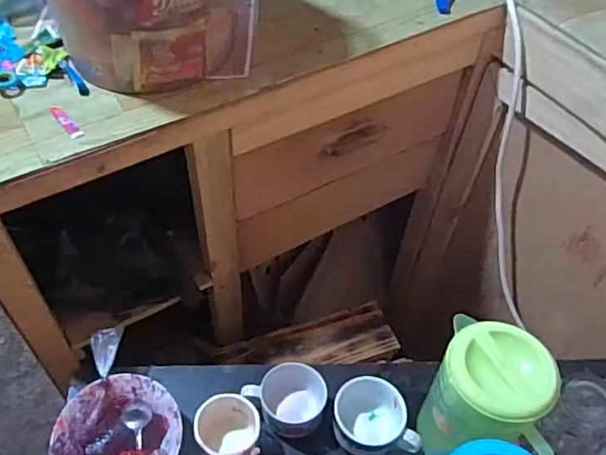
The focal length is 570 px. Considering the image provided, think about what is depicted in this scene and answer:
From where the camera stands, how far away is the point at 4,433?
1450 millimetres

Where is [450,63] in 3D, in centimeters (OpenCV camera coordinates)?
(21.9, -24.6, 89.5)

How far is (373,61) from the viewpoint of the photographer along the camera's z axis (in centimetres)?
79.6

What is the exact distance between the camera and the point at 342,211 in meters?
1.082

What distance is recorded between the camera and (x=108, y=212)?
31.95 inches

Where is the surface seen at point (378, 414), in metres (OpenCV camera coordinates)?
(0.098, 0.249, 0.746)

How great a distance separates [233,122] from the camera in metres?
0.719

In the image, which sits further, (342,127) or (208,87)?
(342,127)

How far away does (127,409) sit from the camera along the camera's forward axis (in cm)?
69.5

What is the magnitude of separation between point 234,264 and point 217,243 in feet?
0.254

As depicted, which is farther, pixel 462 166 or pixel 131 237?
pixel 462 166

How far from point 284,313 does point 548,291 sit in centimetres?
47.9

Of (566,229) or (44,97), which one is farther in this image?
(566,229)

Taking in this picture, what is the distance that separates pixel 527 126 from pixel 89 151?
655 mm

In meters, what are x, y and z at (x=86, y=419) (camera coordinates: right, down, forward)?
(-0.270, 0.240, 0.675)

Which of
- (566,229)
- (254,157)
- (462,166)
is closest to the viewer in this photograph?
(254,157)

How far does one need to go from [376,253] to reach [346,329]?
40.1 centimetres

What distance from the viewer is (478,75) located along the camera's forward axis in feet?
3.073

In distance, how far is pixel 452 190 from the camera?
1103mm

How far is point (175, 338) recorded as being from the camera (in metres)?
1.039

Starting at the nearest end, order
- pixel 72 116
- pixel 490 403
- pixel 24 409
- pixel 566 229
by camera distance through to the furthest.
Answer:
pixel 490 403
pixel 72 116
pixel 566 229
pixel 24 409

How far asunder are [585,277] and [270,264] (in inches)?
21.64

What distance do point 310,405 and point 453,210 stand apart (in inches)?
21.69
